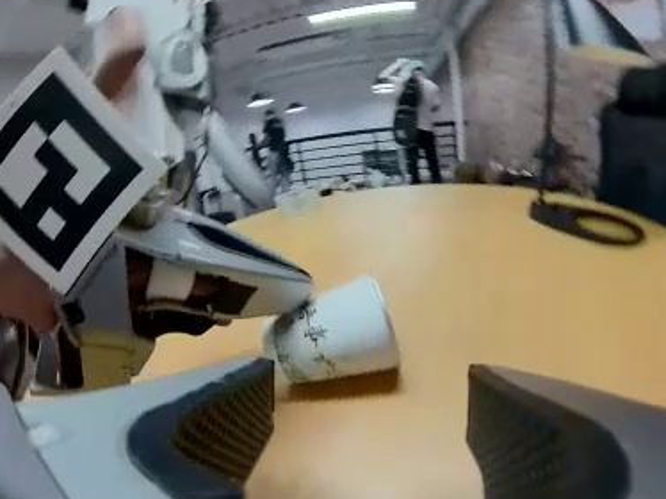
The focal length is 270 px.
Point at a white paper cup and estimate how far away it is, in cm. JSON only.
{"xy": [335, 328], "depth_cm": 16.9}
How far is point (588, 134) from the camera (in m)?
1.525
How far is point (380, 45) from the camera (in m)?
4.230
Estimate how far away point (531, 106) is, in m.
2.258
